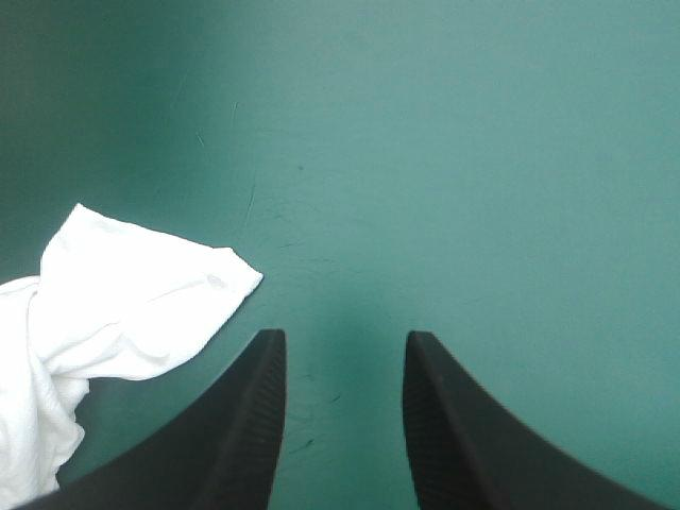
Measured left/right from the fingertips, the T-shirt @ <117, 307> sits 15 cm left.
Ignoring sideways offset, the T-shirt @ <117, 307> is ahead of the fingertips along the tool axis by 21 cm.
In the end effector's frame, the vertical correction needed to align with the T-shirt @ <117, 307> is 10 cm down.
